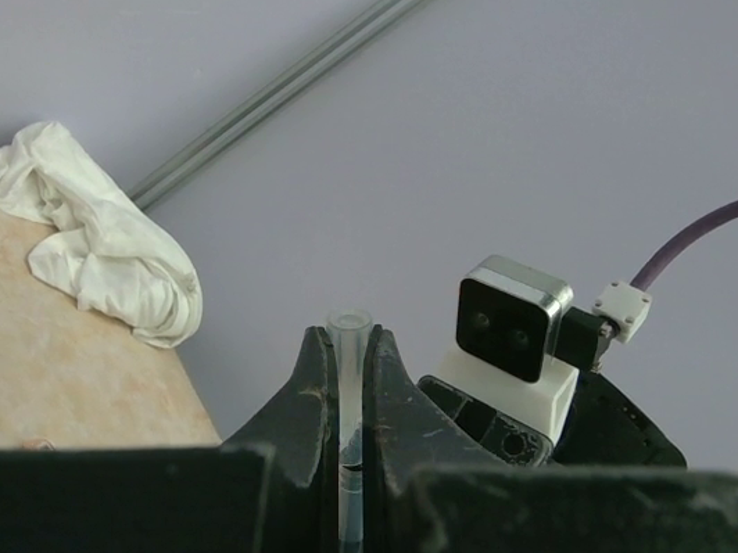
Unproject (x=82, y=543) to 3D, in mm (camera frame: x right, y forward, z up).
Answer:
(-15, 32, -14)

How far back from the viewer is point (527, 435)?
24.1 cm

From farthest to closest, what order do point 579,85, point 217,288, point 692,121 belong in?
point 217,288 → point 579,85 → point 692,121

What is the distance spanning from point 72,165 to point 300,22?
1.119 feet

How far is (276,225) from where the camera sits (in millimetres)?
809

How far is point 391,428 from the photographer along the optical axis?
0.275 feet

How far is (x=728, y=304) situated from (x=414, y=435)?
0.67 metres

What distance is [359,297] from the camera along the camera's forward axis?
2.477 ft

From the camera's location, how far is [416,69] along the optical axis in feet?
2.64

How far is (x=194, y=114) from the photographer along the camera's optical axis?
0.80m

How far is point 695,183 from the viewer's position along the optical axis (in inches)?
26.59

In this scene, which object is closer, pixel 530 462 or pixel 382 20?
pixel 530 462

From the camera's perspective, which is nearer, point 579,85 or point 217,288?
point 579,85

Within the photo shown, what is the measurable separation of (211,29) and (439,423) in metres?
0.72

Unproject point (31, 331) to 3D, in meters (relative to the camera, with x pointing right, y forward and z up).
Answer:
(-0.286, 0.498, -0.047)

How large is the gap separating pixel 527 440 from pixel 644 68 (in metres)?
0.63

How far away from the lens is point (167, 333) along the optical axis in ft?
2.18

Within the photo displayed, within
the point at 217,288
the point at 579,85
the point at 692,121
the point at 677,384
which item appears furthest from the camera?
the point at 217,288

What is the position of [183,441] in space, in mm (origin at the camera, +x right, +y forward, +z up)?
(-188, 604, -167)

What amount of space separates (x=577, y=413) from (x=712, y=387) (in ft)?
1.36

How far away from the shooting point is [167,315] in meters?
0.65

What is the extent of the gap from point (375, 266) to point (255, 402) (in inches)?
8.97

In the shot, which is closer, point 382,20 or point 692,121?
point 692,121
